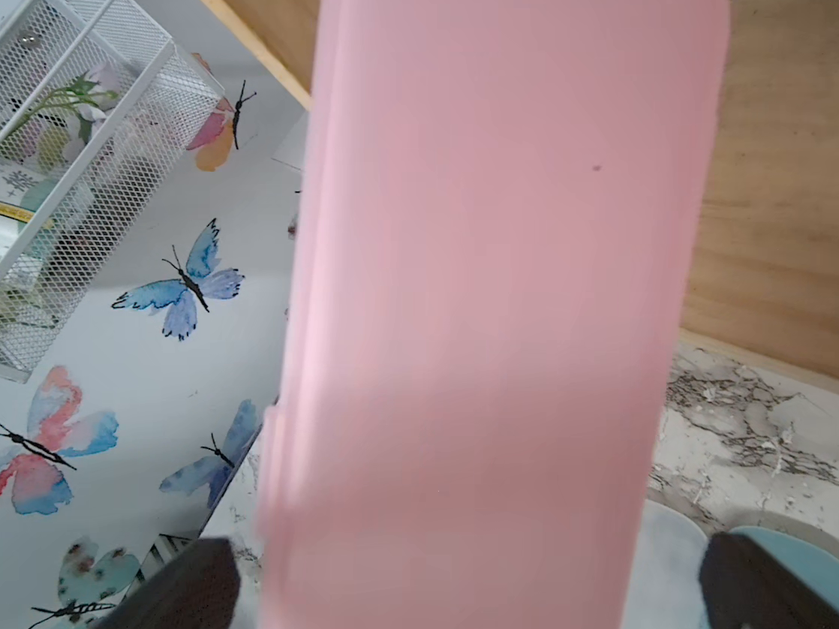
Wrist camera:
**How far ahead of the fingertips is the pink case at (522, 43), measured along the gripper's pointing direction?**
roughly 2.1 cm

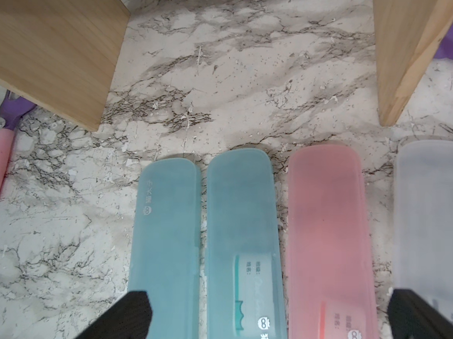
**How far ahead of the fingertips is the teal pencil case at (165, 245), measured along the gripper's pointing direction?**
roughly 15.1 cm

